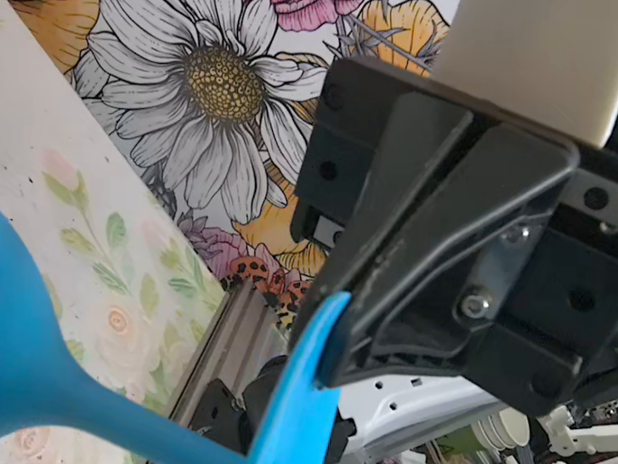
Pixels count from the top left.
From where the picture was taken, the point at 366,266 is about 12.2 cm away.
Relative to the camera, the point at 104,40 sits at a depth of 70.8 cm.
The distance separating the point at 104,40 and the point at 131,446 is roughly 69.1 cm.
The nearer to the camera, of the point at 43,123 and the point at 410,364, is the point at 410,364.
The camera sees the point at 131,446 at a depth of 11.1 cm.
